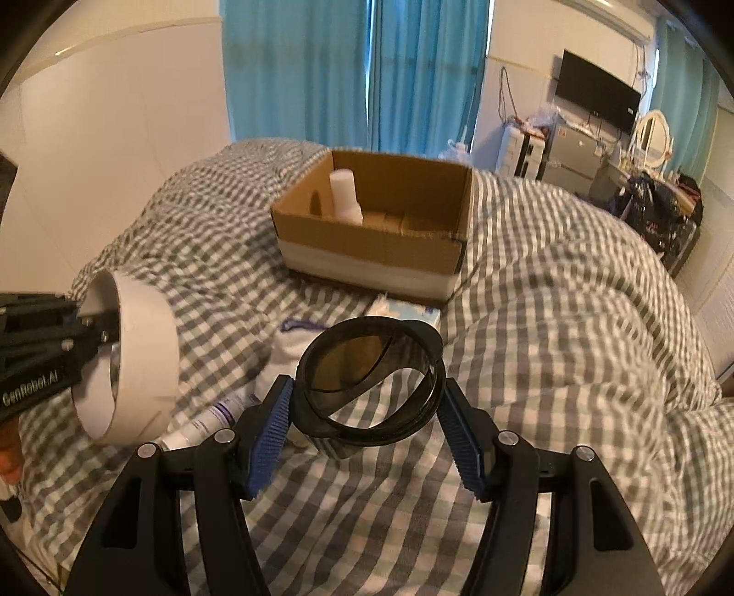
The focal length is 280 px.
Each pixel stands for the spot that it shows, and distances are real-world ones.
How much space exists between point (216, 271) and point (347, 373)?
10.05 inches

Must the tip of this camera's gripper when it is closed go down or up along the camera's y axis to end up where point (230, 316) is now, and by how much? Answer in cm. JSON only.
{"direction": "up", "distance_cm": 2.7}

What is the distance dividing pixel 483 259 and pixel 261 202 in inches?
14.50

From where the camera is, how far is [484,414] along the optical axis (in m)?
0.088

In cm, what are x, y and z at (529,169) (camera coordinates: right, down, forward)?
(111.2, -94.4, 153.4)

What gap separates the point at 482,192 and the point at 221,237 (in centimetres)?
46.9

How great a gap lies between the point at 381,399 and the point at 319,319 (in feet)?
0.395

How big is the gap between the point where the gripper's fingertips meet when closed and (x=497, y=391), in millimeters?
106

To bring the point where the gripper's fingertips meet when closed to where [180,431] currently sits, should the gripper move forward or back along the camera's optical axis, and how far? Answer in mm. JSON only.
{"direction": "forward", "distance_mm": 40}

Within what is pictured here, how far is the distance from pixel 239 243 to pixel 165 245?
10.5 centimetres

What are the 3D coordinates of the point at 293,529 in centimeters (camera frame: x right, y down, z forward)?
(-4.5, 13.7, 13.0)

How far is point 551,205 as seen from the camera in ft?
1.330

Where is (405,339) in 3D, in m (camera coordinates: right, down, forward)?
(0.017, 0.014, 0.124)

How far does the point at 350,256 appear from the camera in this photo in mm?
308

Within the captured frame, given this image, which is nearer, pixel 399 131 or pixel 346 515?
pixel 346 515

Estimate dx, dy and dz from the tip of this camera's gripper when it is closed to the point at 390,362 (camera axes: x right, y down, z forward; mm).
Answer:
(10, -11, 0)

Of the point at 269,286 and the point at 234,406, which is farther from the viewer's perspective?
the point at 269,286

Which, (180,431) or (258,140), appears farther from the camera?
(258,140)

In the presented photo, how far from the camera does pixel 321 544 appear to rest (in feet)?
0.376

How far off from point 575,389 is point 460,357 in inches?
4.07

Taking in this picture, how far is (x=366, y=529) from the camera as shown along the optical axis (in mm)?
114

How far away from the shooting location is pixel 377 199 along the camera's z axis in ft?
1.474

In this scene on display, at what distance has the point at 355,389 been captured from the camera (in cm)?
13.1

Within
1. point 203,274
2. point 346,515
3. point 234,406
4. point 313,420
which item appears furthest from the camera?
point 203,274

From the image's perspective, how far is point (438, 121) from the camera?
6.356ft

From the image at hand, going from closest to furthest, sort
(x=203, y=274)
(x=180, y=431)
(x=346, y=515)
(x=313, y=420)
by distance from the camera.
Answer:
1. (x=313, y=420)
2. (x=346, y=515)
3. (x=180, y=431)
4. (x=203, y=274)

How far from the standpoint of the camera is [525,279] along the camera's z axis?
0.936 feet
